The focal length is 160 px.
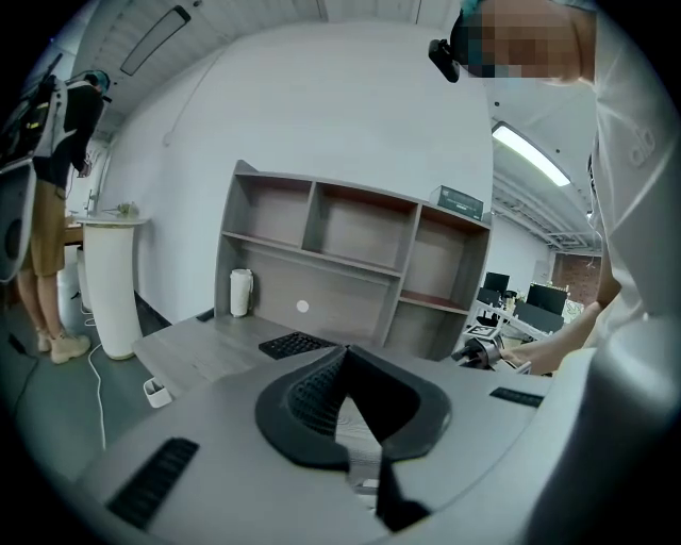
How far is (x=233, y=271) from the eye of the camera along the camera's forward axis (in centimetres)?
55.6

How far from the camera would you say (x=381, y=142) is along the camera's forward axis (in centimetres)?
51.1

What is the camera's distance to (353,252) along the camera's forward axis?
58.0 centimetres

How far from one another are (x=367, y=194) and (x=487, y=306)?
330.2 centimetres

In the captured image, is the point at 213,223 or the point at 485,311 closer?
the point at 213,223

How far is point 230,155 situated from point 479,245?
111.1 centimetres

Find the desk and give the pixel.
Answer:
(196, 346)

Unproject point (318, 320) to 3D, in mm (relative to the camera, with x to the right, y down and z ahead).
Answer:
(-90, 199, 626)

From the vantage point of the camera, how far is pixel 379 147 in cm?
51.5

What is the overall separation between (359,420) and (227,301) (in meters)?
0.63

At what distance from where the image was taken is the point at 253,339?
1.650 feet

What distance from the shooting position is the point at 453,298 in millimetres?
529

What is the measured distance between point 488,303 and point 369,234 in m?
3.12

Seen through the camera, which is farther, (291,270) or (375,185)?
(291,270)

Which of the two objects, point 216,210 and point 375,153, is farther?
point 216,210

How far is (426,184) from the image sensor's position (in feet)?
1.69

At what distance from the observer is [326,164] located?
54.7cm

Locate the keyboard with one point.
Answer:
(296, 344)

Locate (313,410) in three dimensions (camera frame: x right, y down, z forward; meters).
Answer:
(-0.015, 0.073, 0.069)
